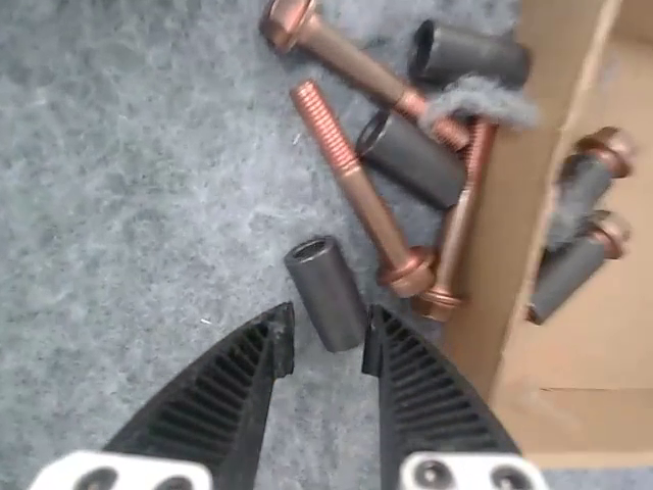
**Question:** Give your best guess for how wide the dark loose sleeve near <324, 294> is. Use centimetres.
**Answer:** 1.8

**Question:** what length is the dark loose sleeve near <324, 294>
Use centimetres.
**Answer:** 3.9

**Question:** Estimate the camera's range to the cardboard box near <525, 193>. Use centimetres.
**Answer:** 13.9

